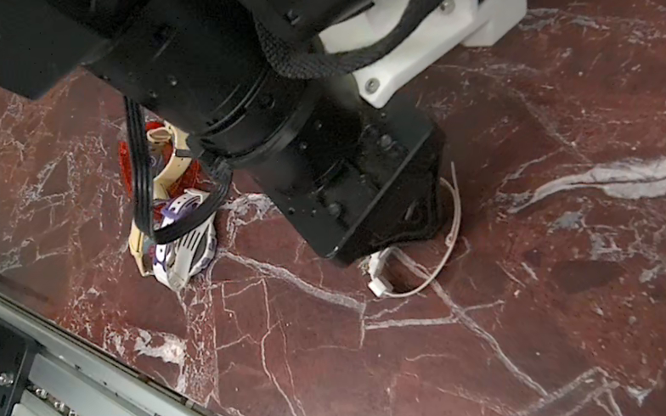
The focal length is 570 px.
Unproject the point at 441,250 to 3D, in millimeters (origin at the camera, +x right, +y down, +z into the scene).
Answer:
(56, 21, 322)

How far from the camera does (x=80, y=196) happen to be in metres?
0.50

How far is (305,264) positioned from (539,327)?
0.14 metres

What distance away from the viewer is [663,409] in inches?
10.21

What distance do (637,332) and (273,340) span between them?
0.19 meters

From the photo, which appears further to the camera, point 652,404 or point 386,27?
point 652,404

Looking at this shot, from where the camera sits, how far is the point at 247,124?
0.648 ft

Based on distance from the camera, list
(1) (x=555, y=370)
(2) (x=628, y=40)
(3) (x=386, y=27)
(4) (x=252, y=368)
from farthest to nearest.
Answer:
(4) (x=252, y=368) > (2) (x=628, y=40) > (1) (x=555, y=370) > (3) (x=386, y=27)

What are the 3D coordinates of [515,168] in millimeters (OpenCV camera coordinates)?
(92, -19, 315)

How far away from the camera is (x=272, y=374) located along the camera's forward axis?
1.160 ft

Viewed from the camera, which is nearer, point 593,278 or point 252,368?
point 593,278

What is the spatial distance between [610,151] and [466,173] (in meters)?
0.07

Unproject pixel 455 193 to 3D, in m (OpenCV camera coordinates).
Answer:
(0.064, -0.007, 0.323)

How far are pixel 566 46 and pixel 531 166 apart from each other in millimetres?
63

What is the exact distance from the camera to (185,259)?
15.64 inches

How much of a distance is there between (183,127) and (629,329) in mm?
211

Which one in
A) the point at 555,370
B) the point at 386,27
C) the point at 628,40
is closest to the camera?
the point at 386,27

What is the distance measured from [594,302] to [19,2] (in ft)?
0.86

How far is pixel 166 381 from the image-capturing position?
394 millimetres

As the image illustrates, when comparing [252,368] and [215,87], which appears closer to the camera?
[215,87]

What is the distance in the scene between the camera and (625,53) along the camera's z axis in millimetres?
303

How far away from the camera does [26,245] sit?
0.52 metres

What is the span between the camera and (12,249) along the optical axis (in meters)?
0.53
